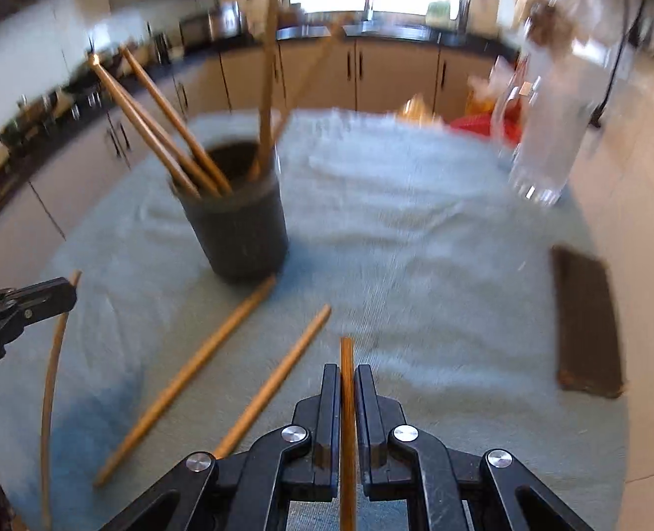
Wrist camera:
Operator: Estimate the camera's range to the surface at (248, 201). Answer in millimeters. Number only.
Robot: 202
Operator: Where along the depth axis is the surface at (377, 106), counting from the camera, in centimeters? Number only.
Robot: 130.3
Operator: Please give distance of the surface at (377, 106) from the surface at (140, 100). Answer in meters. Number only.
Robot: 1.058
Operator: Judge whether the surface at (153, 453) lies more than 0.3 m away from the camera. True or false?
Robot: false
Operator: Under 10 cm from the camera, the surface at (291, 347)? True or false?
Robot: false
